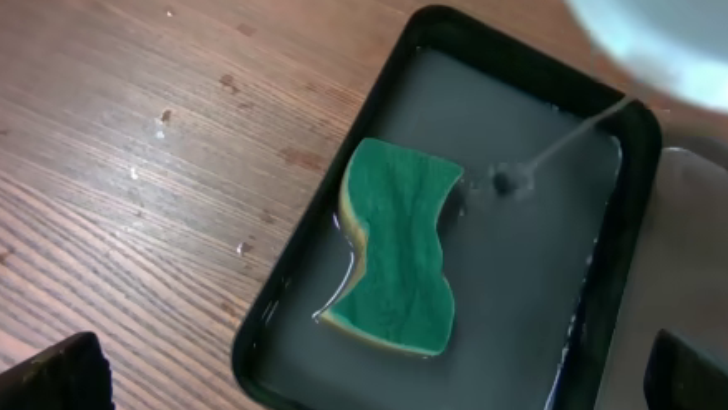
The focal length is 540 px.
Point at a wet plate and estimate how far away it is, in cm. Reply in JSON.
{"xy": [475, 100], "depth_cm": 38.4}
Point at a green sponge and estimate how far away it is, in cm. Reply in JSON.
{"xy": [395, 304], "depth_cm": 29.4}
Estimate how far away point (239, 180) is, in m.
0.336
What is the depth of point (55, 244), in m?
0.304
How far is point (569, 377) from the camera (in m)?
0.318
